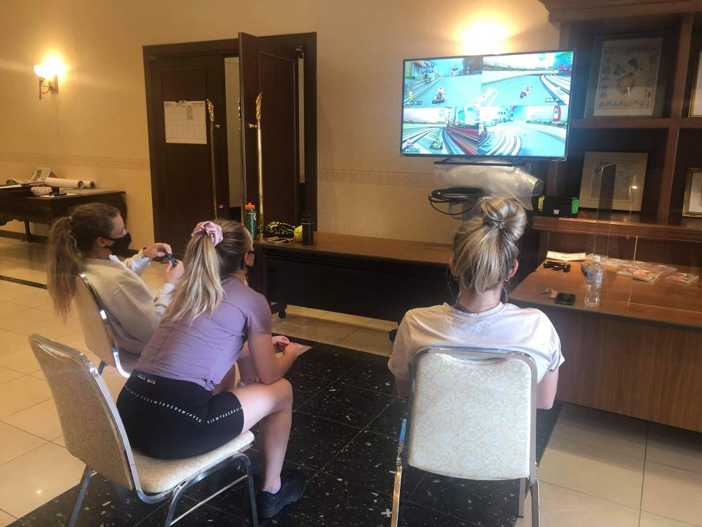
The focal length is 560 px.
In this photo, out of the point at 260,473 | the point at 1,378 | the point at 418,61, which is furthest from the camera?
the point at 418,61

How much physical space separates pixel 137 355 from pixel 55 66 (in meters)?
4.93

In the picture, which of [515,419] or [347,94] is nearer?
[515,419]

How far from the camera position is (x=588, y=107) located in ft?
10.5

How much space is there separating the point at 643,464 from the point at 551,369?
971 millimetres

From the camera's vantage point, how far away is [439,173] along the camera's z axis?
3400 millimetres

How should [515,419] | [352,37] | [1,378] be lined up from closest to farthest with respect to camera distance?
[515,419] < [1,378] < [352,37]

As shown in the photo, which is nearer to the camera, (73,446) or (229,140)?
(73,446)

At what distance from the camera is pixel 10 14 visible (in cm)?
607

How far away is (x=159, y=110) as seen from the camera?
526cm

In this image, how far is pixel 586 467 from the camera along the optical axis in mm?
2143

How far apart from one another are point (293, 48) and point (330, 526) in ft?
11.7

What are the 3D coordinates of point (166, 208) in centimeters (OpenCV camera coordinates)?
(-180, -53, 544)

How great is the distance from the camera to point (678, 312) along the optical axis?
6.86 feet

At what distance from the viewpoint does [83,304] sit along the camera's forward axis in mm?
2074

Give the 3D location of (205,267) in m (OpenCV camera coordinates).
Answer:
(-0.42, 0.01, 1.61)

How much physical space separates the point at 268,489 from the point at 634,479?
4.40 feet

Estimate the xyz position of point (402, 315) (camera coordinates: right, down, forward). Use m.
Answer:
(0.29, 0.29, 3.11)

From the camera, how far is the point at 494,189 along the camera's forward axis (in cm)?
318

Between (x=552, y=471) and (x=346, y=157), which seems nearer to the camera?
(x=552, y=471)

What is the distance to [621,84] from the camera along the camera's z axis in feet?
10.2

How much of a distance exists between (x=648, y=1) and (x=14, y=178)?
6.62 meters

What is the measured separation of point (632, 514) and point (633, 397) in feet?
1.63
